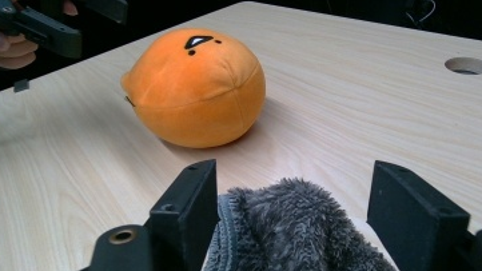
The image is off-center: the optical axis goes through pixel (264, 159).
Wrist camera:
The camera defines the axes x right, y down, z forward. What's the position of the plush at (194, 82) relative to it in cm?
Answer: (-5.7, -6.3, 23.4)
